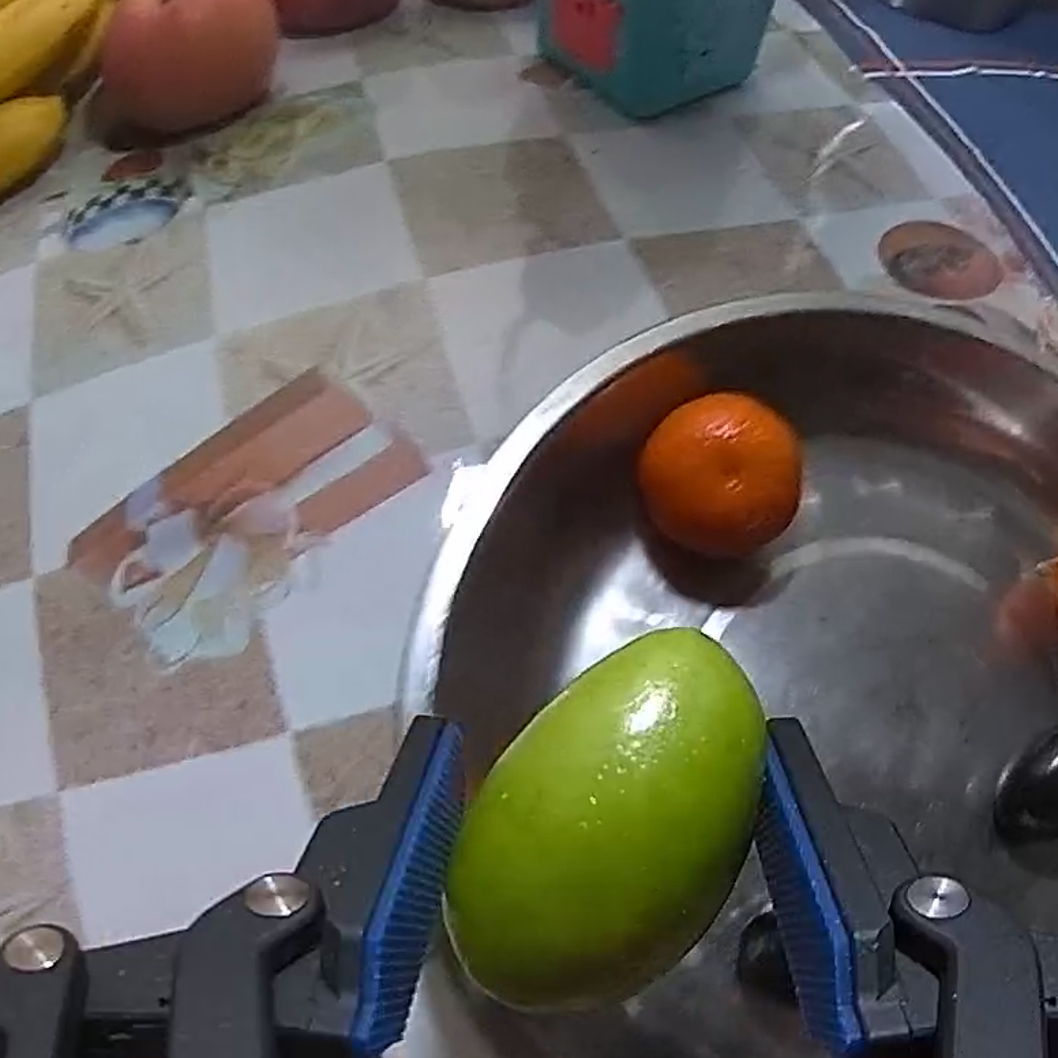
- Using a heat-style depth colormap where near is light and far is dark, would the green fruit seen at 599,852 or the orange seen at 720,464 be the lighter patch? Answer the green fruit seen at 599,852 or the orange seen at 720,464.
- The green fruit.
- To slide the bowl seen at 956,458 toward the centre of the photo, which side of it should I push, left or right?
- Right.
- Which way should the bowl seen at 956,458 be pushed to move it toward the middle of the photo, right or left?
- Left.
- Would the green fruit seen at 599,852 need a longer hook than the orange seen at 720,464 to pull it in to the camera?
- No.
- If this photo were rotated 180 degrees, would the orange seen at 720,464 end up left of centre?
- Yes.
